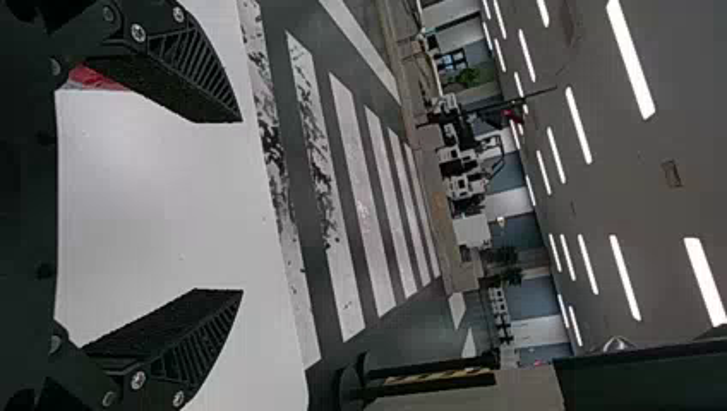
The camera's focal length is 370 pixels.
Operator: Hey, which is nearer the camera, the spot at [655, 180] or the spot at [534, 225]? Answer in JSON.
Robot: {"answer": "spot at [655, 180]"}
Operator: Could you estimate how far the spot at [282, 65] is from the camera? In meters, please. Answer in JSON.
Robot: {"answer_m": 2.54}
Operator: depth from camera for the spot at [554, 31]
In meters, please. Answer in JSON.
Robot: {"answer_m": 5.92}
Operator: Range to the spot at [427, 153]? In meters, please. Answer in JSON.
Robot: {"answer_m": 7.55}
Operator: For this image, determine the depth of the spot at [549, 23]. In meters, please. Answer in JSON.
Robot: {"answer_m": 6.09}
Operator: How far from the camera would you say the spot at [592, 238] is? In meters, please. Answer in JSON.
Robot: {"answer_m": 6.85}
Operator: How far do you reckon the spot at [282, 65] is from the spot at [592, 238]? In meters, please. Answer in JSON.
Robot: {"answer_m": 6.59}
